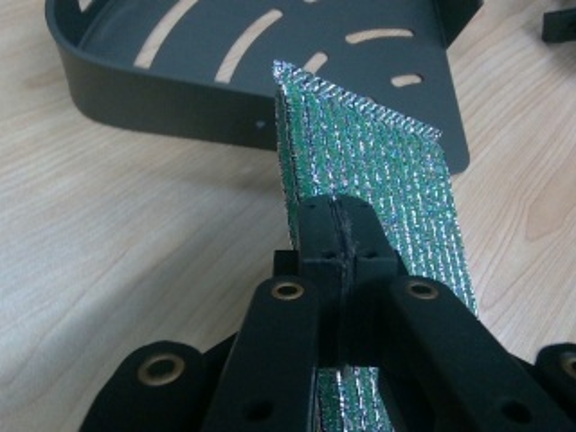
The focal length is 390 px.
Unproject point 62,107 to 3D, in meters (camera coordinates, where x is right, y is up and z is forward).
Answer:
(-0.104, 0.050, 0.181)

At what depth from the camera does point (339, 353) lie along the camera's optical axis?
8.4 cm

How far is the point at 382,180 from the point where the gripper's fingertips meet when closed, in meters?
0.049

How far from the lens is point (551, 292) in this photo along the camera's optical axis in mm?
215

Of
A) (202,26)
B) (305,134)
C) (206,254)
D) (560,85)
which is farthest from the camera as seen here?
(560,85)

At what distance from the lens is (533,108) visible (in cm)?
27.4

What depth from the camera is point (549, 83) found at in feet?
0.955

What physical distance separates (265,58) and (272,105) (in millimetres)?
70

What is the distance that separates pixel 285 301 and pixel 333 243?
0.021 m

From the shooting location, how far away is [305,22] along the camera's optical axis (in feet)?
0.805

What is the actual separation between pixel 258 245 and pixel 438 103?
0.154 meters

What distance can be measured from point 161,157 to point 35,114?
2.28 inches

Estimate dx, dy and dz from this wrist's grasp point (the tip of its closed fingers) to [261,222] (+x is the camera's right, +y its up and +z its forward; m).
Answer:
(-0.024, 0.005, 0.072)

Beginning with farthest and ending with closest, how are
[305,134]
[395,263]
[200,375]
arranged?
[305,134], [395,263], [200,375]

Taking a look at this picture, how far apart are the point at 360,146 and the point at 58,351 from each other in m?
0.136

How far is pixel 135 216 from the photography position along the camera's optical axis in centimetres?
17.0

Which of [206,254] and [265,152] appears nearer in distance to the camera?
[206,254]

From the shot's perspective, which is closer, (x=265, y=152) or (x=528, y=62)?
(x=265, y=152)

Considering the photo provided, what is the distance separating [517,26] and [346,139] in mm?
263

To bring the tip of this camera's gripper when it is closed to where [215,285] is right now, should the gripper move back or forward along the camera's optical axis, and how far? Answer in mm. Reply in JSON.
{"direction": "forward", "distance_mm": 55}

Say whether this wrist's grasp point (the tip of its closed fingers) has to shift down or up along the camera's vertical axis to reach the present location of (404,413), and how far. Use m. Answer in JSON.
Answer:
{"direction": "down", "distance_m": 0.028}

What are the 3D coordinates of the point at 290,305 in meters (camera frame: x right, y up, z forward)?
(0.000, -0.016, 0.069)

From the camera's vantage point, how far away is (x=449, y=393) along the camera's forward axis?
5.2cm

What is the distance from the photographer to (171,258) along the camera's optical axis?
0.550 feet

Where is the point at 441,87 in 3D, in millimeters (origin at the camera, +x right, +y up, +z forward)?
(101, 84, 253)

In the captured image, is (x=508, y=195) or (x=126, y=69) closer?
(x=126, y=69)

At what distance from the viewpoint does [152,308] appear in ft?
0.518
